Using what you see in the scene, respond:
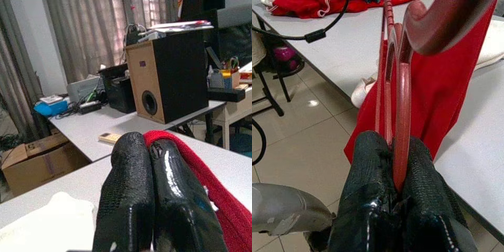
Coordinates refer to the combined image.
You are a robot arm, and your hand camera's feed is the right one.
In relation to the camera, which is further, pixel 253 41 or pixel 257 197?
pixel 253 41

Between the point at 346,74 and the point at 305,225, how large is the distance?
345 mm

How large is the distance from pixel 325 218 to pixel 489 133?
41.6 cm

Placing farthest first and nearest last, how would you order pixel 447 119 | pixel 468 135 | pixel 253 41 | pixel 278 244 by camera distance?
pixel 253 41
pixel 278 244
pixel 468 135
pixel 447 119

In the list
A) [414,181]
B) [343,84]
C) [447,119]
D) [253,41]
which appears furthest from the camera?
[253,41]

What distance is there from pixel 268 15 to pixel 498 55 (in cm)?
81.0

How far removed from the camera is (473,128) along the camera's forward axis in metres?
0.353

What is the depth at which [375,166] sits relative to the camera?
6.5cm

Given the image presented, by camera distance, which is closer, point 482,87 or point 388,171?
point 388,171

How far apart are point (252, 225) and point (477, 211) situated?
344 mm

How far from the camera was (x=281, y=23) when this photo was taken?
0.728 m

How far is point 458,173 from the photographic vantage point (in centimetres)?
29.2

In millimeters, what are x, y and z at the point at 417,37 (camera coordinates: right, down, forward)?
(11, -25, 60)

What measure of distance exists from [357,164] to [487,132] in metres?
0.334

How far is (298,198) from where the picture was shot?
0.439 metres

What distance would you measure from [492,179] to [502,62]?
34.9 cm

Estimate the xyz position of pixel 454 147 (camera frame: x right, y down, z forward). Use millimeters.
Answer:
(116, 33, 325)

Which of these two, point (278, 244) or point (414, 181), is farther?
point (278, 244)

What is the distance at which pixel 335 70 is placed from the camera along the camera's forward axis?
0.496m

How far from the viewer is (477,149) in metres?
0.323

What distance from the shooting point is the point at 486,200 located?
0.266 meters

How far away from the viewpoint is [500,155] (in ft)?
1.034

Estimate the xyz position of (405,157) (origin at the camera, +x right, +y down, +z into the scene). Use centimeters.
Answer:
(0.8, 1.0, 6.5)
